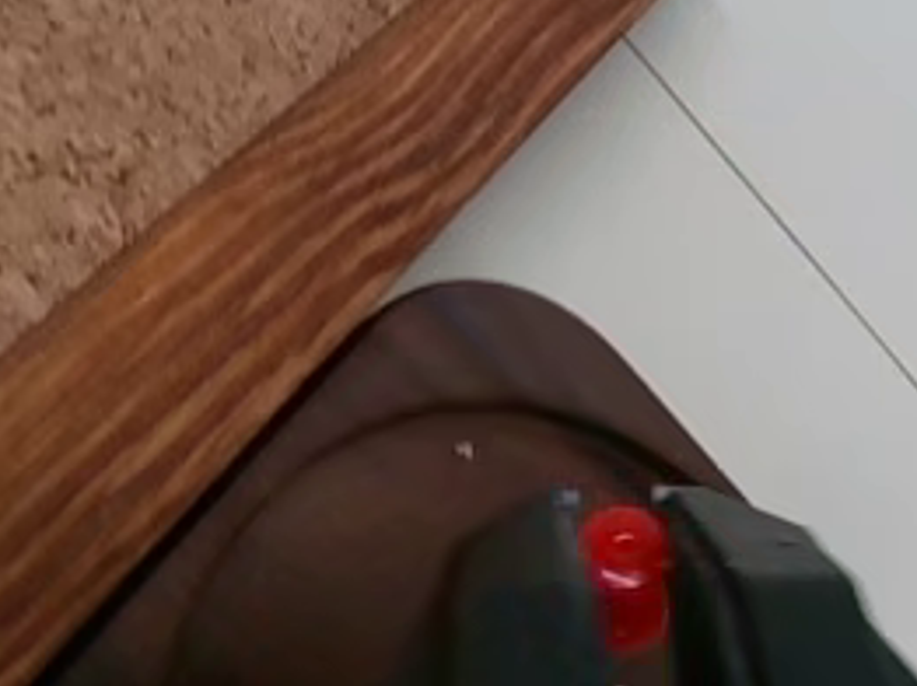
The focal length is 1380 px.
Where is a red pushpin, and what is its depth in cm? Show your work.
Location: (621, 537)
Opposite edges: (615, 508), (652, 647)
Span in pixels = sqrt((652 - 615)**2 + (647 - 508)**2) = 144 px
True span ~ 1.0 cm
Distance from the camera = focal length * true span / span in pixels = 1380 * 1.0 / 144 = 9.6 cm
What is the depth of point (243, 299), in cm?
11.7
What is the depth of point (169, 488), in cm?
10.8
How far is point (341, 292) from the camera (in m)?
0.124
